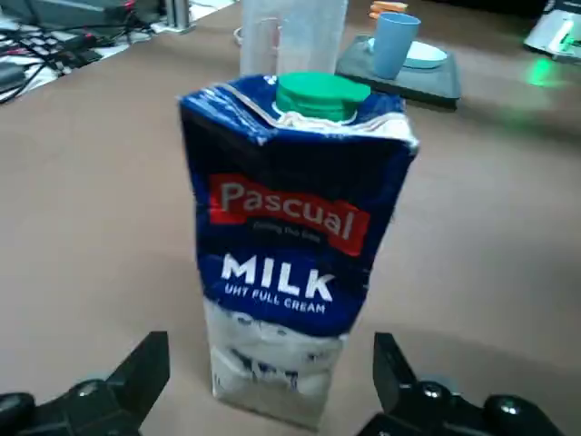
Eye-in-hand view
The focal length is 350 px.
Question: In this photo, does the milk carton at (296,246) lie less than 22 centimetres from the point the shot was taken from? (yes/no)
Don't guess: give 'unknown' if it isn't shown.
Answer: yes

